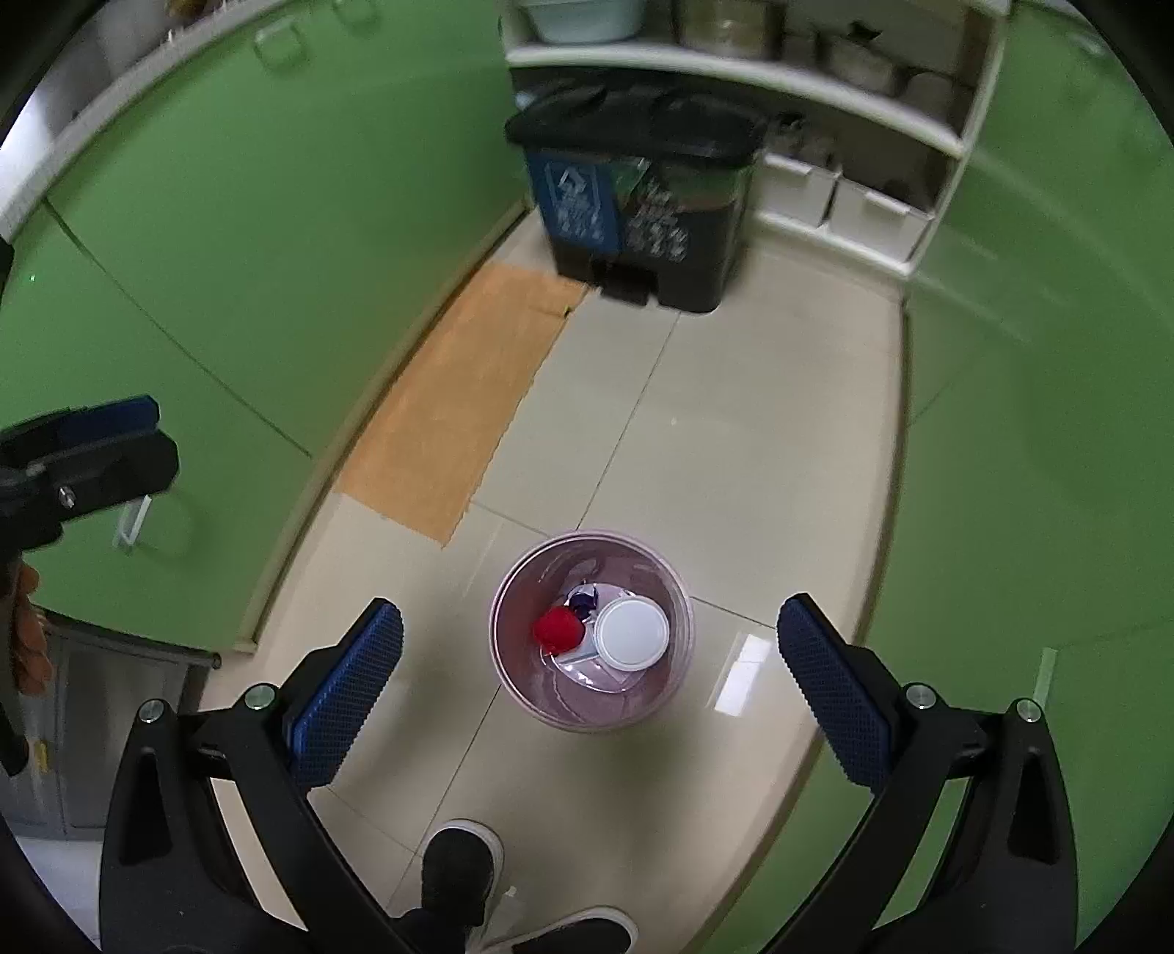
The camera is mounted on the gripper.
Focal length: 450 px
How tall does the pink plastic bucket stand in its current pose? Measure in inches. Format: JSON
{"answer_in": 7}
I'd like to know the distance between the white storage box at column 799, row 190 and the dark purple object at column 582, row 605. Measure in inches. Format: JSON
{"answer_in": 35}
